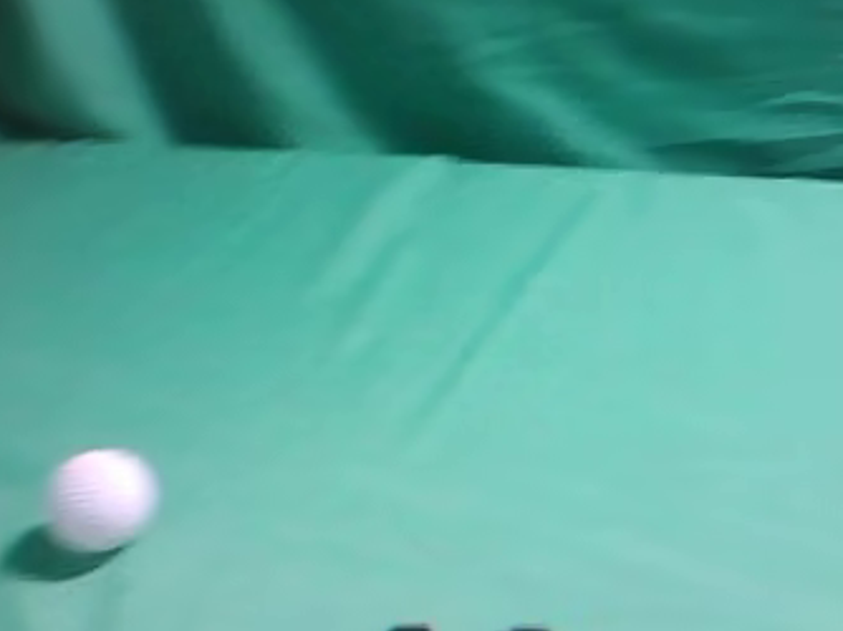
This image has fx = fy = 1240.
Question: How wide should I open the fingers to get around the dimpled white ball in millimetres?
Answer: 41 millimetres

